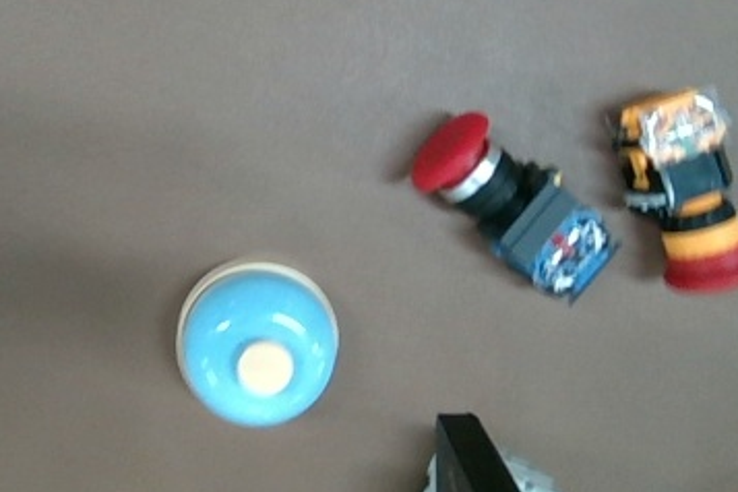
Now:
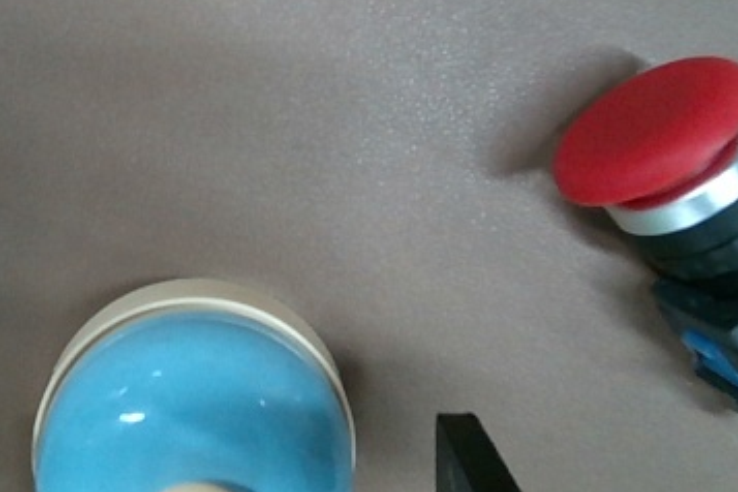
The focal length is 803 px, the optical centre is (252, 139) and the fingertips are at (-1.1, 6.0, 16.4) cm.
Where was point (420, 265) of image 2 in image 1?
[356, 233]
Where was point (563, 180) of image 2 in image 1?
[416, 181]
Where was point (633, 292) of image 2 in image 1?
[469, 231]
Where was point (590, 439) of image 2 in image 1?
[459, 309]
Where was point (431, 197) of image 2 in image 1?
[355, 199]
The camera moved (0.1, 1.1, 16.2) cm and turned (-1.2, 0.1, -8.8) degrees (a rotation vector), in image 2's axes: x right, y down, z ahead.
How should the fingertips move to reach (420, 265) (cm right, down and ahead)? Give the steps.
In image 1: (356, 233)
Lens distortion: small
Without the rotation = (356, 233) rotated by (1.2, -0.1, 8.8) degrees = (340, 231)
Parallax in x = 340 − 420 = -80 px
Pixels from centre = 340 − 252 = 88 px
Depth = (focal length × move right − pixels from centre × move ahead) ÷ parallax = (803 × 0.1 − 88 × 16.2) ÷ (-80) = (80.3 − 1425.6) ÷ (-80) = -1345.3 ÷ (-80) = 16.8 cm
Right of the camera = (x − centre x) × depth ÷ focal length = (420 − 252) × 16.8 ÷ 803 = 3.5 cm
Down from the camera = (y − centre y) × depth ÷ focal length = (265 − 139) × 16.8 ÷ 803 = 2.6 cm
Offset = (right, down, depth) − fingertips = (3.5, 2.6, 16.8) − (-1.1, 6.0, 16.4) = (4.6, -3.4, 0.4) cm
Between the fingers? no
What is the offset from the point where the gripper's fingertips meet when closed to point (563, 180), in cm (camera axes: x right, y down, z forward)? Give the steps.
In image 1: (416, 181)
Lens distortion: small
Without the rotation = (416, 181) rotated by (1.2, -0.1, 8.8) degrees = (407, 189)
Parallax in x = 407 − 563 = -156 px
Pixels from centre = 407 − 252 = 155 px
Depth = (focal length × move right − pixels from centre × move ahead) ÷ parallax = (803 × 0.1 − 155 × 16.2) ÷ (-156) = (80.3 − 2511) ÷ (-156) = -2430.7 ÷ (-156) = 15.6 cm
Right of the camera = (x − centre x) × depth ÷ focal length = (563 − 252) × 15.6 ÷ 803 = 6.0 cm
Down from the camera = (y − centre y) × depth ÷ focal length = (180 − 139) × 15.6 ÷ 803 = 0.8 cm
Offset = (right, down, depth) − fingertips = (6.0, 0.8, 15.6) − (-1.1, 6.0, 16.4) = (7.1, -5.2, -0.8) cm
Between the fingers? no
